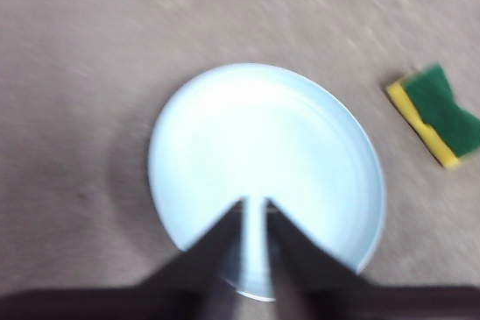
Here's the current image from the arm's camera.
To line up with the gripper, the sponge must be moved to the left in this image.
With respect to the sponge, the plate at (252,131) is positioned to the left in the frame.
